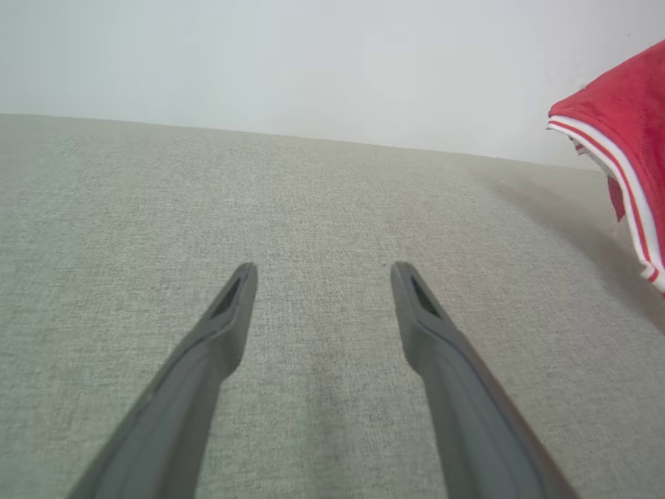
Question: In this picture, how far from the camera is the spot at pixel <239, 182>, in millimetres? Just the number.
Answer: 259

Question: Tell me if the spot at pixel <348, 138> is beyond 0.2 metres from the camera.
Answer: yes

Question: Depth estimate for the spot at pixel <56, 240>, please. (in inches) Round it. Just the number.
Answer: 7

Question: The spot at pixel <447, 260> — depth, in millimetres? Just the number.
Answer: 232

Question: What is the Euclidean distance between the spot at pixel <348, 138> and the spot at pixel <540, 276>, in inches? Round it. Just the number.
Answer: 16

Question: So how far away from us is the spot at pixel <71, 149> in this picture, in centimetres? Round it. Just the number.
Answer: 26

